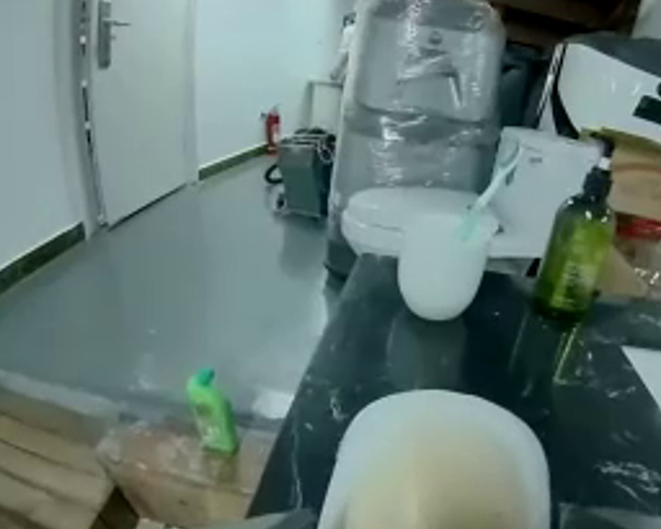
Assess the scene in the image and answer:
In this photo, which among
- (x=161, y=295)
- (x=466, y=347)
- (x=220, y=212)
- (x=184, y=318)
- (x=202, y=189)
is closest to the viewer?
(x=466, y=347)

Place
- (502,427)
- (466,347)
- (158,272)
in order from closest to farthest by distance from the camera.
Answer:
(502,427) → (466,347) → (158,272)

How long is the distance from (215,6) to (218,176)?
1253 mm

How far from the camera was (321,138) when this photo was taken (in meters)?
2.189

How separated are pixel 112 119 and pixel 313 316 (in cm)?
158.4

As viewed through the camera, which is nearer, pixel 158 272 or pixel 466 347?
pixel 466 347

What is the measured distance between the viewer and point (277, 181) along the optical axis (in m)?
2.931

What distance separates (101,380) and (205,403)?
20.68 inches

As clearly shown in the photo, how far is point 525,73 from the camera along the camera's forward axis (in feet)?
5.555

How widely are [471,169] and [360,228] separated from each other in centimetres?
54.1

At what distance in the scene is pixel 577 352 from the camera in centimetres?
29.2

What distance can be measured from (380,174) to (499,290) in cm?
102.6

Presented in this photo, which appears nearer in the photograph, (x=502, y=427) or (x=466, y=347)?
(x=502, y=427)

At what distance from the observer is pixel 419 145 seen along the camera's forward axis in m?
1.305

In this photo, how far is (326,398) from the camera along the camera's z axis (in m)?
0.251

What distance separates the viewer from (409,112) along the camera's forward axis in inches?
50.18

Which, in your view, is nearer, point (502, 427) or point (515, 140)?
point (502, 427)

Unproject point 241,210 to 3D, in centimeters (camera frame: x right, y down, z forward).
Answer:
(-54.1, -32.9, 246.0)

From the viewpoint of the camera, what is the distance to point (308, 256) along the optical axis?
187.6 cm

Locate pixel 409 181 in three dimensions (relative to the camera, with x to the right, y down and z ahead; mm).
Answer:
(263, -292, 1343)

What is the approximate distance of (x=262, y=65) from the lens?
3.560 m

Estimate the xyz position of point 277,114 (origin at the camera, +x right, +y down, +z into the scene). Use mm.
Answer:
(-575, -1528, 4081)

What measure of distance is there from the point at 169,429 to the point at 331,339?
0.796m
